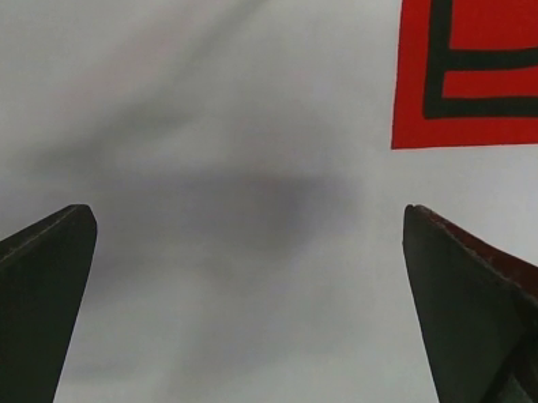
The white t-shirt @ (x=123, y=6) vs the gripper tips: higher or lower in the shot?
higher
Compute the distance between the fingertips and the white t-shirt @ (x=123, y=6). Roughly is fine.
3 in
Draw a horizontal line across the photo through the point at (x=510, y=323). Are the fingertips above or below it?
above
